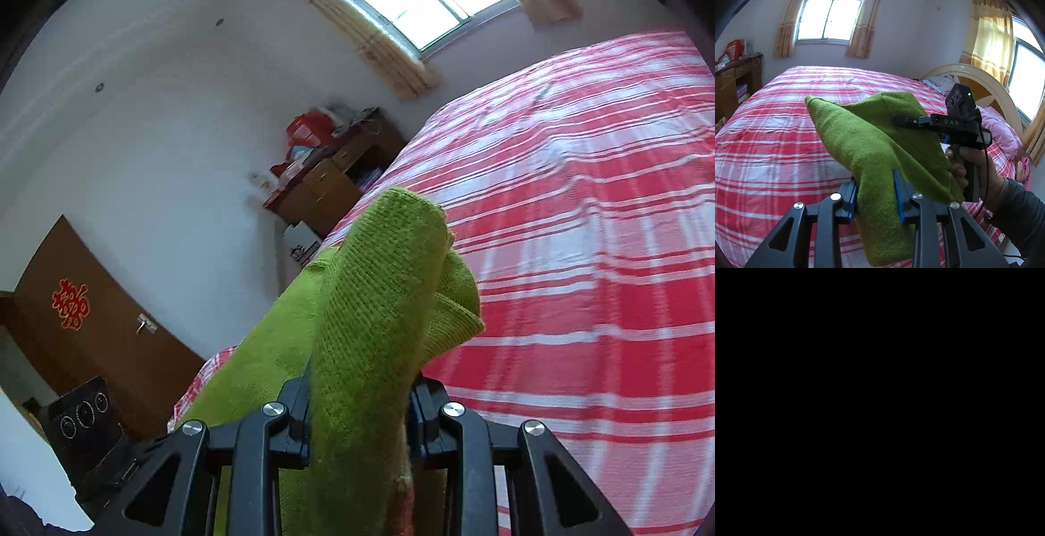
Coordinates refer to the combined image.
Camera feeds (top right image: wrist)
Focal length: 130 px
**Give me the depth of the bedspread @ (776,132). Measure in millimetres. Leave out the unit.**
240

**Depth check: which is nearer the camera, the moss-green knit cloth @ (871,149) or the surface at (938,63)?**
moss-green knit cloth @ (871,149)

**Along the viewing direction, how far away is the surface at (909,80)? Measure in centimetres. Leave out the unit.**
135.6

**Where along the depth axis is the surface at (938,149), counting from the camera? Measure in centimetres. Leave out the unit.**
18.1

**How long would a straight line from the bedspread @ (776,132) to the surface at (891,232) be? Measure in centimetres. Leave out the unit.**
31.8

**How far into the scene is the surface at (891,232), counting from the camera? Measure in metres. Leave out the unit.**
0.070

